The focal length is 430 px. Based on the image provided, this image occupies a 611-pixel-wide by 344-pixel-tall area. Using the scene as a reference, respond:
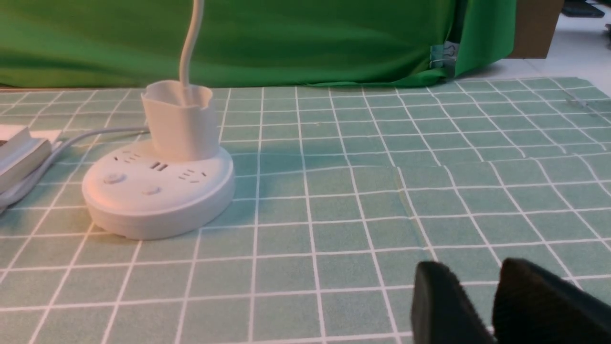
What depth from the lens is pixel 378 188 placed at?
0.421 meters

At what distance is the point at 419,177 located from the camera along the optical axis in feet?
1.438

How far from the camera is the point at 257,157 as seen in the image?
47.2cm

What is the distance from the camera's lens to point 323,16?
0.611 meters

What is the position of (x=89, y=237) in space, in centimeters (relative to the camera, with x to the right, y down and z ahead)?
(-18.0, 5.1, 36.4)

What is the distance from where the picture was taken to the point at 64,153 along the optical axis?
1.567 feet

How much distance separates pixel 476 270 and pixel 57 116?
20.69 inches

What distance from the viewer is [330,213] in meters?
0.390

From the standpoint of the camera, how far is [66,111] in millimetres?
573

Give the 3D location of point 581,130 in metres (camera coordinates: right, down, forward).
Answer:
(0.329, -0.055, 0.519)

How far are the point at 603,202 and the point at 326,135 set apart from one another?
0.930ft

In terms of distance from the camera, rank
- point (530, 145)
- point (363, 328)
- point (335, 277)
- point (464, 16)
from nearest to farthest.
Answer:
point (363, 328)
point (335, 277)
point (530, 145)
point (464, 16)

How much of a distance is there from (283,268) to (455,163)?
23.3 cm

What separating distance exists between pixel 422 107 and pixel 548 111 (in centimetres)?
16.1

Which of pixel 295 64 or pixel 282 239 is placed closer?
pixel 282 239

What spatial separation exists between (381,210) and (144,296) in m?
0.209

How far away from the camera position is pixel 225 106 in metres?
0.585

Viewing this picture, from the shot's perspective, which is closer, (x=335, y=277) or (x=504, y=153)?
(x=335, y=277)

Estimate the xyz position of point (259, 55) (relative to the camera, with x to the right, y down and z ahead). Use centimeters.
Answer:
(-6.7, -17.7, 63.6)

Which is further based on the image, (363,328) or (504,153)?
(504,153)

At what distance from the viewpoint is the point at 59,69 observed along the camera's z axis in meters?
0.637

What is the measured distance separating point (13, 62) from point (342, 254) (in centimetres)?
58.3

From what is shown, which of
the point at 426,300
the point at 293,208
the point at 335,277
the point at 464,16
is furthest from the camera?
the point at 464,16
